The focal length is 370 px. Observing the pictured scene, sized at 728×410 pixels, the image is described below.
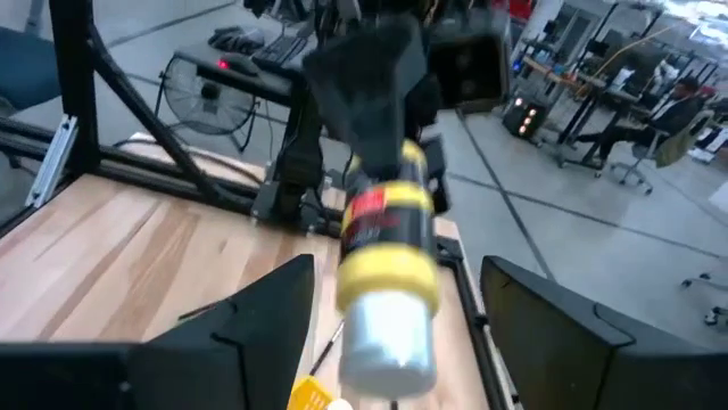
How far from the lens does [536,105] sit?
4.529 meters

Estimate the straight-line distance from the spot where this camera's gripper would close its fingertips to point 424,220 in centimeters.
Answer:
2.2

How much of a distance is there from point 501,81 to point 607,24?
5.568m

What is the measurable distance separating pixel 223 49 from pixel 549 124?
478.4cm

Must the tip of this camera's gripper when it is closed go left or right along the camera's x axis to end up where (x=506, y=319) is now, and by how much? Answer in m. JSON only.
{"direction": "right", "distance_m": 0.024}

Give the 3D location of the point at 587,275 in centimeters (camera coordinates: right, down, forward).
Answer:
(162.1, 49.7, 266.0)

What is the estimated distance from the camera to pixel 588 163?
4553 mm

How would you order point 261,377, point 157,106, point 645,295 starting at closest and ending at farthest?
point 261,377, point 157,106, point 645,295

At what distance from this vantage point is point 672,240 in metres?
3.720

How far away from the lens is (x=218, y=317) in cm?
6.8

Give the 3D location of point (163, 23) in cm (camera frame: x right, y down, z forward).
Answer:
(-195.7, -178.1, 356.3)

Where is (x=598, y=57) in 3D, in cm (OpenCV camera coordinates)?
(276.5, -175.2, 430.8)

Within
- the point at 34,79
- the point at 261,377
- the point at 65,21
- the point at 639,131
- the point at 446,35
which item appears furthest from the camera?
the point at 639,131

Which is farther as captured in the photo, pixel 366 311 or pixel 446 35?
pixel 446 35

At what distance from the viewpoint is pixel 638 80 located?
4049 millimetres

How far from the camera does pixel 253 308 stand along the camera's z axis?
7.1 centimetres

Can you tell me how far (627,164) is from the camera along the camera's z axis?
15.717ft

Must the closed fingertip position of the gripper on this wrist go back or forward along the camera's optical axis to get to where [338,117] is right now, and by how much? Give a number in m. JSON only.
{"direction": "forward", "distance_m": 0.055}

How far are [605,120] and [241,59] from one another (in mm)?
4860

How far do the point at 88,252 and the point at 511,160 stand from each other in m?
4.097

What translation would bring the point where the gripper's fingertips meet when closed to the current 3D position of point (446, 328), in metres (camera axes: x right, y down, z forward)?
(0.132, 0.193, 0.530)

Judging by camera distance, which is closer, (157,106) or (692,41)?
(157,106)

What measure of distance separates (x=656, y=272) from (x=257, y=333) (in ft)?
12.851

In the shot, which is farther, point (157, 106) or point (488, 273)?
point (157, 106)

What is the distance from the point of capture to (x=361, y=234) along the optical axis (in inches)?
4.61

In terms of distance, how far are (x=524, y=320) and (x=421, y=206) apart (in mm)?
55

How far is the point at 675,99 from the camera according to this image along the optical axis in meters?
3.959
